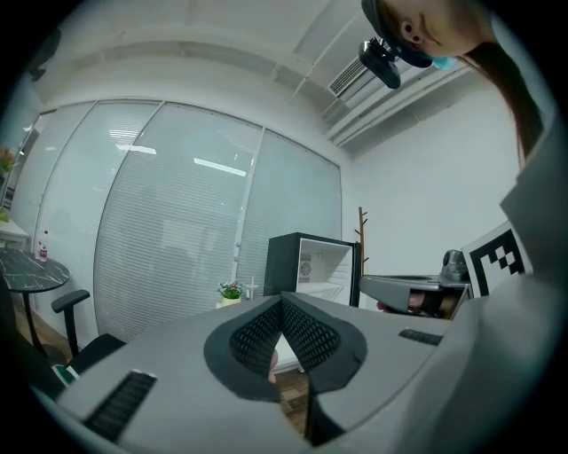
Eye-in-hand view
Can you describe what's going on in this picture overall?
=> This is a fisheye view of an indoor room with white walls and large glass panels, seen from a gripper whose dark, textured jaws are at the bottom centre. A person wearing something dark on their head leans in at the upper right, and an open black box like a small fridge stands beyond the gripper. There is also a green plant, a wooden coat stand and a dark round table at the left.
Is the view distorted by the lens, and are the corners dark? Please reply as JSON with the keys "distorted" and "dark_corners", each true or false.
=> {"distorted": true, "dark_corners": true}
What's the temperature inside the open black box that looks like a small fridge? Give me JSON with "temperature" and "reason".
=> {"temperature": null, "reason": "A photo can't show how warm or cold it is inside, so I can't tell."}
Which one is more in the foreground, the fridge at 311,271 or the spot at pixel 358,164?
=> the fridge at 311,271
